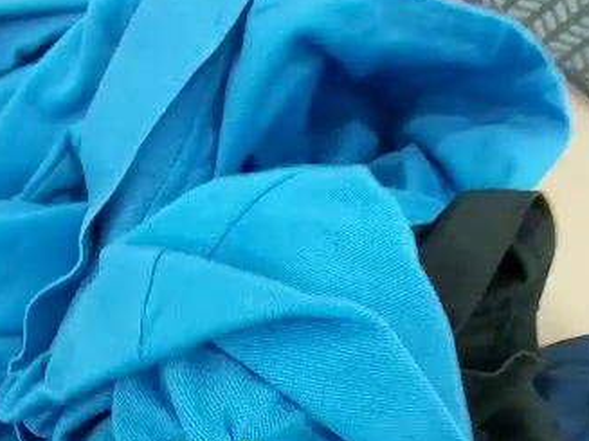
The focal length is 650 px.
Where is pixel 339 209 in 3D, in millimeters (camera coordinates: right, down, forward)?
(13, -3, 189)

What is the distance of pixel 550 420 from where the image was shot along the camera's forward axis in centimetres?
24.6

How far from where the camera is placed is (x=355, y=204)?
0.19 metres

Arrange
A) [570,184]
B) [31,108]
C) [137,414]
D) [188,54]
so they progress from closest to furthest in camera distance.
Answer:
[137,414] < [188,54] < [31,108] < [570,184]

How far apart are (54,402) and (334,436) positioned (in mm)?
95

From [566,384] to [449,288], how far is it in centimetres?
11.7

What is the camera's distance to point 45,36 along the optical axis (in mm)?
276

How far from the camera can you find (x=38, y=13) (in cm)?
27.3

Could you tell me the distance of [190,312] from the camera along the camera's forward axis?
0.17 meters

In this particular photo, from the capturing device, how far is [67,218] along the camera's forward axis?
0.807 ft

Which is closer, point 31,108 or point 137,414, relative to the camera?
point 137,414

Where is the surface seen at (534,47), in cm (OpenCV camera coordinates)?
(8.8, -6.5, 22.6)

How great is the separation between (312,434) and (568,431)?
16.6 centimetres

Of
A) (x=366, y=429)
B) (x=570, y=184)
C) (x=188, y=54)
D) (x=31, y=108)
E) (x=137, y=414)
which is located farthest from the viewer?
(x=570, y=184)

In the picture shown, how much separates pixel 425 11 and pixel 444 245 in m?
0.09

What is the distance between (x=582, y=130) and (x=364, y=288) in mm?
306

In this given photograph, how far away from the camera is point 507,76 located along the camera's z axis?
0.24m

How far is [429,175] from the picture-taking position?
253 mm

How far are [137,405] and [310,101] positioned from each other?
0.427 ft

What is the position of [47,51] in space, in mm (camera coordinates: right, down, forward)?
(-110, -80, 279)

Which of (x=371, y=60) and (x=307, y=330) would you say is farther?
(x=371, y=60)

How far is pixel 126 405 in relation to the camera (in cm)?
17.4

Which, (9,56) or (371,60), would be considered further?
(9,56)
